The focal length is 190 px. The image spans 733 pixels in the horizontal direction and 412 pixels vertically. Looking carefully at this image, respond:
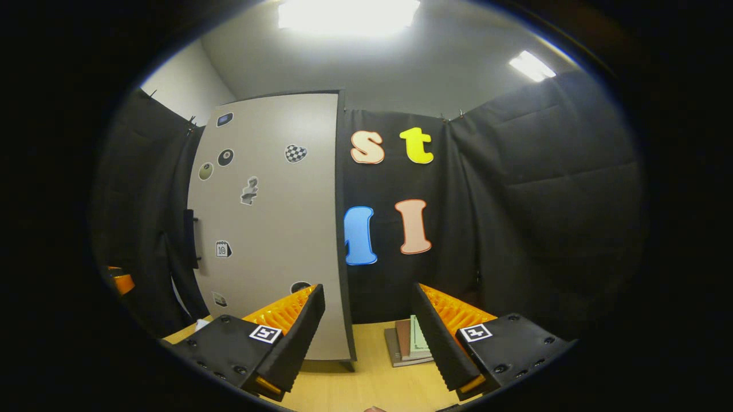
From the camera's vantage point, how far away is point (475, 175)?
820 millimetres

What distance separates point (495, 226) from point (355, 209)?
0.663 metres

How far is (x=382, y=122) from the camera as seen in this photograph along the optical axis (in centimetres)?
100.1

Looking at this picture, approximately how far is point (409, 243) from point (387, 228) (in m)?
0.134

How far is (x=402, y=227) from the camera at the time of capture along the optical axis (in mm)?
866

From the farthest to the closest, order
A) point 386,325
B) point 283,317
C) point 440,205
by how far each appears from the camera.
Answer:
1. point 440,205
2. point 386,325
3. point 283,317

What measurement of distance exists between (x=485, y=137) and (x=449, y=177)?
34.6 centimetres

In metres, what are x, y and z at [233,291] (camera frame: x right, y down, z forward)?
(-0.302, 0.208, 0.289)

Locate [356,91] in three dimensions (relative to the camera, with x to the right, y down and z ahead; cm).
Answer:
(-8.2, -96.9, 105.2)

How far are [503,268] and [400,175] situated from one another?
2.400 feet

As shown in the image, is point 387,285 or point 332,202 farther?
point 387,285

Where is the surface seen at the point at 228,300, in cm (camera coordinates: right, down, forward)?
(-32.5, 23.7, 27.9)

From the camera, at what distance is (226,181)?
1.076 feet

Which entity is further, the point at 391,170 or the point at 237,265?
the point at 391,170

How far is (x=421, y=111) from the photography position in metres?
1.081

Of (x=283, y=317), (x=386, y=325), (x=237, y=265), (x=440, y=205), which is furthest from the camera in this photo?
(x=440, y=205)

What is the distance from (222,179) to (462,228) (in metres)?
0.991

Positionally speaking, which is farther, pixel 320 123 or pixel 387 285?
pixel 387 285

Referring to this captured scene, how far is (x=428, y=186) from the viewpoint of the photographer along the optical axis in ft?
3.025

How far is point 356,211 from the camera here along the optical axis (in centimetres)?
84.7

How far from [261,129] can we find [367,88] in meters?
1.095

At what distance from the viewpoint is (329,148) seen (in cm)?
37.7

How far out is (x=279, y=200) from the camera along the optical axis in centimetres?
34.4
